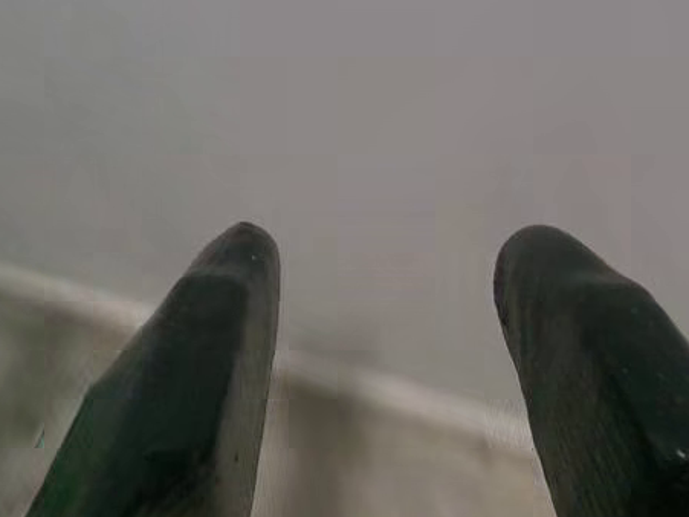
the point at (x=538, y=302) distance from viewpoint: 3 in.
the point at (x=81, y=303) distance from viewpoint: 30 in.
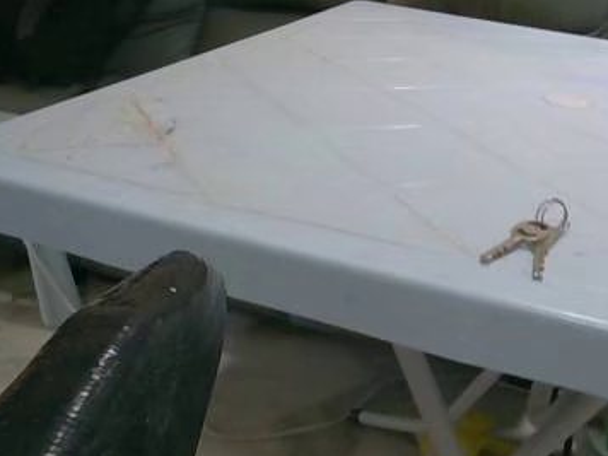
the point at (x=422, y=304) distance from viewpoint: 13 in.
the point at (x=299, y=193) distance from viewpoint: 17 in.
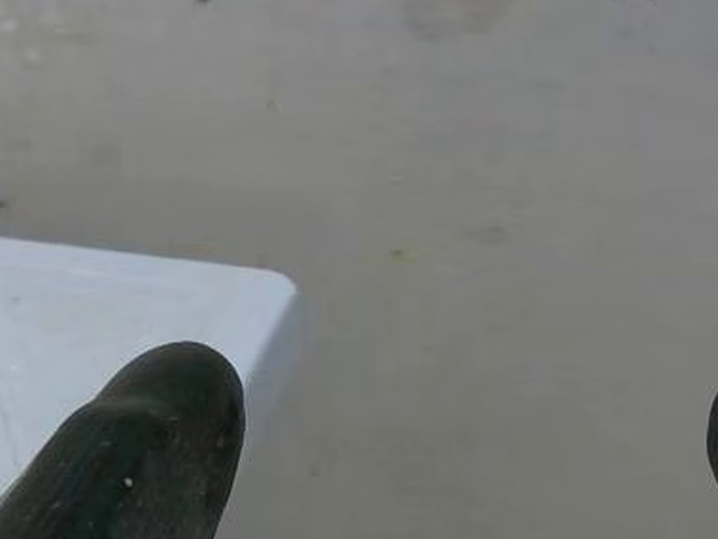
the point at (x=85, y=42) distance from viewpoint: 24 in.
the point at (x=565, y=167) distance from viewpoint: 23 in.
